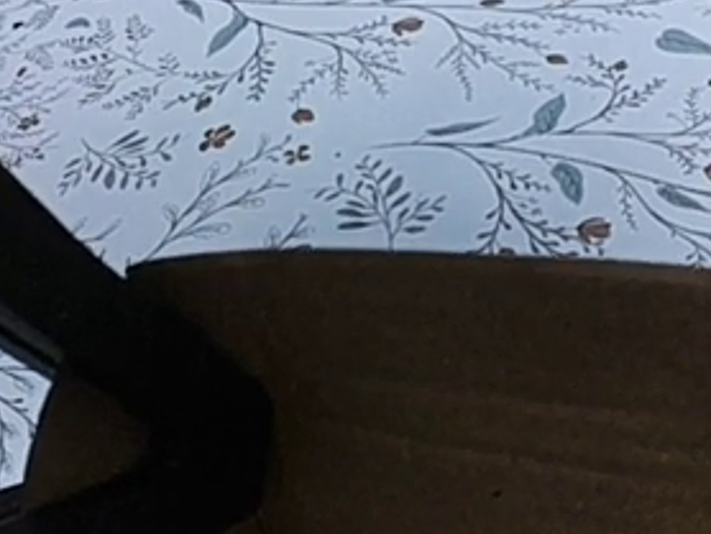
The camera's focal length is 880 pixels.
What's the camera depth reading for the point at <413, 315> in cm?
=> ~8.7 cm
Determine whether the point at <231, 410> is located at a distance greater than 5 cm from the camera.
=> Yes
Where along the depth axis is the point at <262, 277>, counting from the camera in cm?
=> ~9.6 cm
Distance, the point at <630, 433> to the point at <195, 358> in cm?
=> ~4.7 cm
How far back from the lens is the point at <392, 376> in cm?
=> ~9.2 cm
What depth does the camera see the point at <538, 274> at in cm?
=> ~7.7 cm
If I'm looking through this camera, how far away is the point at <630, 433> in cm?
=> ~7.8 cm
